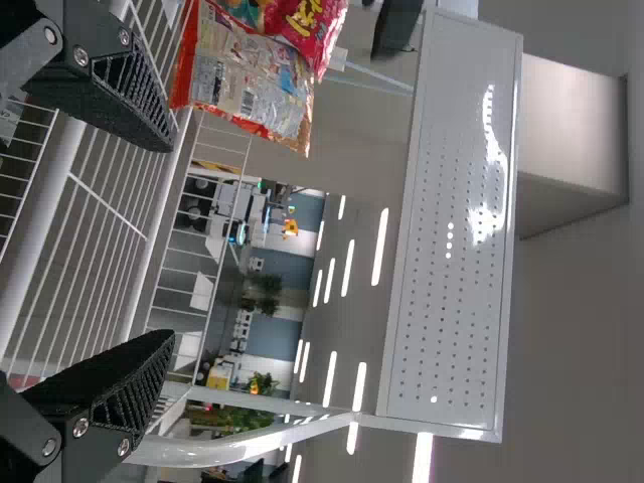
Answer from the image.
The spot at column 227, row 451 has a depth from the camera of 11.0 in.
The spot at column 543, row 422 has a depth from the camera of 83.8 in.
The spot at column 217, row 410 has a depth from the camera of 289.3 in.
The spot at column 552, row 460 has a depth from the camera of 79.3 in.
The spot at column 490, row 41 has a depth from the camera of 27.8 in.
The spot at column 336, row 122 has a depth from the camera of 68.6 in.
